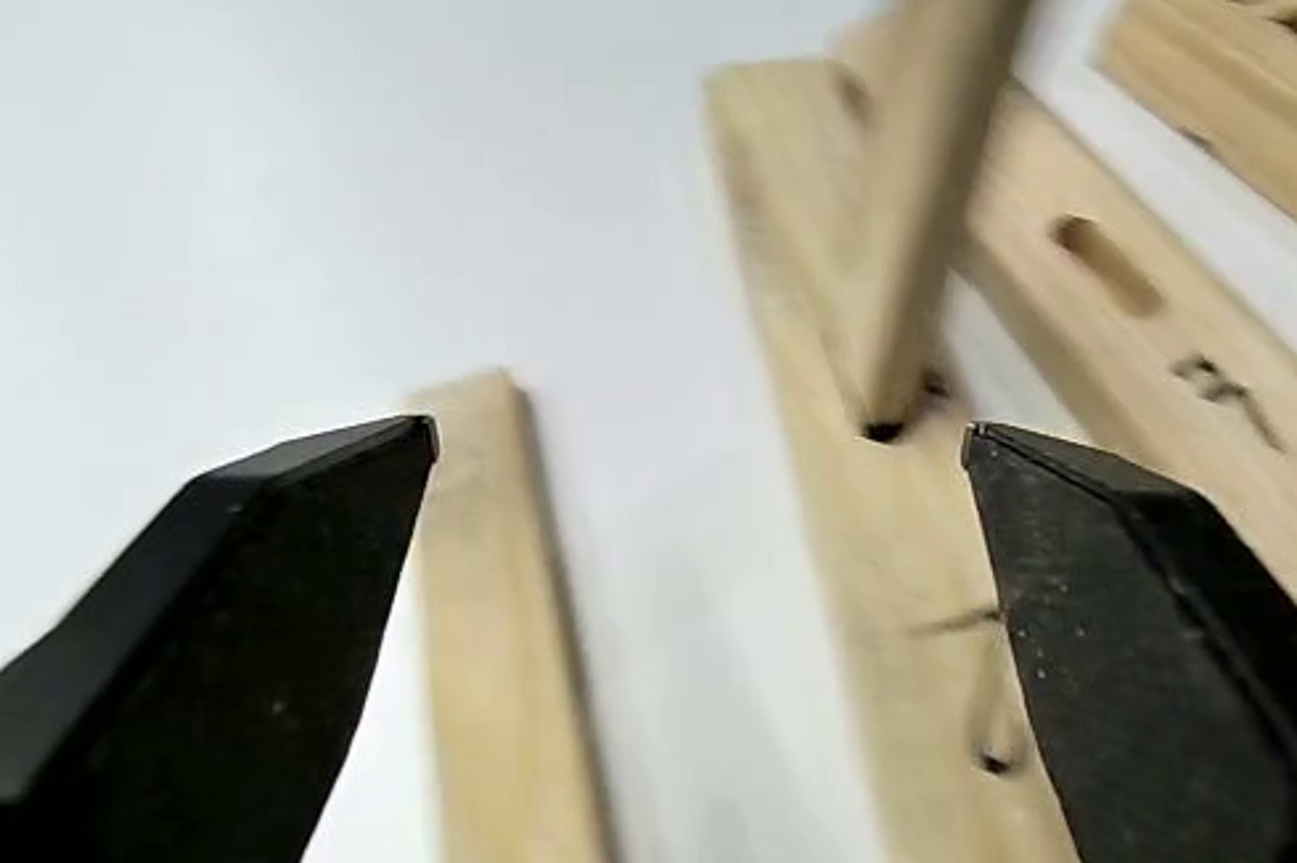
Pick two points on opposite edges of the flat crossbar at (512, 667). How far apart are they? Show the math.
Physical size ≈ 2.8 cm
Edge pixels: (421, 676), (576, 661)
Apparent size = √((576 − 421)² + (676 − 661)²) = 156 px
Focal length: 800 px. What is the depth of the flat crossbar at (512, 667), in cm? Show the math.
Depth = focal length × physical size ÷ apparent size = 800 × 2.8 ÷ 156 = 14.4 cm
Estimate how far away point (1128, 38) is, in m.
0.223
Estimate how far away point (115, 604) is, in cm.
5.7
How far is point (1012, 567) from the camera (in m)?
0.088
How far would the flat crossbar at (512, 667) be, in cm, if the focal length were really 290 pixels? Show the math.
Depth = focal length × physical size ÷ apparent size = 290 × 2.8 ÷ 156 = 5.2 cm
